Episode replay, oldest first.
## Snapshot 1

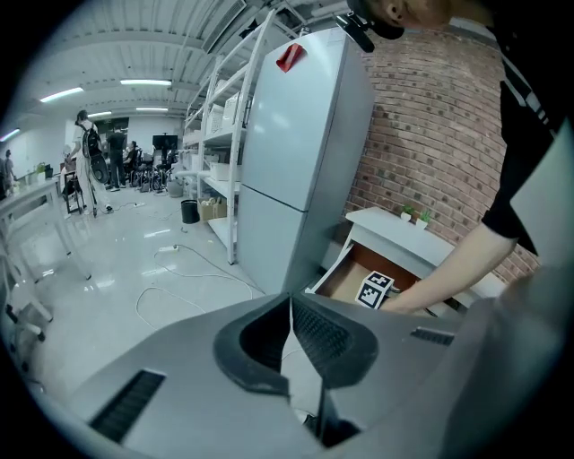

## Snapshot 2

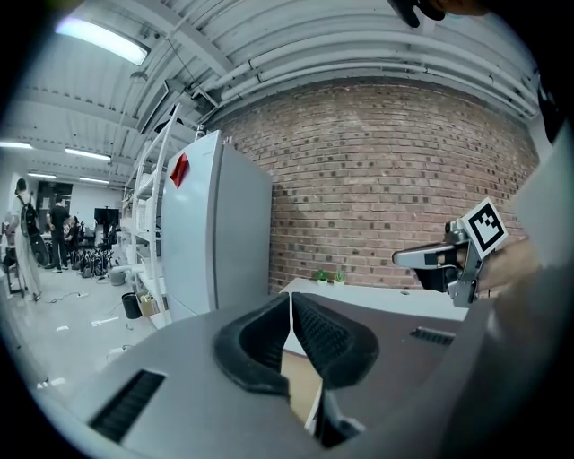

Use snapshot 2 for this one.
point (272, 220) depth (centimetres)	103.6
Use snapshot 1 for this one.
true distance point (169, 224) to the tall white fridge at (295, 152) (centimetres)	170.3
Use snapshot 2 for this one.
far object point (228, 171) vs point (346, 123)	point (346, 123)
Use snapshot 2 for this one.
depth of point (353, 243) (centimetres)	81.7
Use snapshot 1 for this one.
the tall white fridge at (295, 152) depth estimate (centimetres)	48.4
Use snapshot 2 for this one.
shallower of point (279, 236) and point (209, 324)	point (209, 324)
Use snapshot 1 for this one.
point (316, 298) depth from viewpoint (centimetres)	9.5
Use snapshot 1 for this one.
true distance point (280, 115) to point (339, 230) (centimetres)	82.7
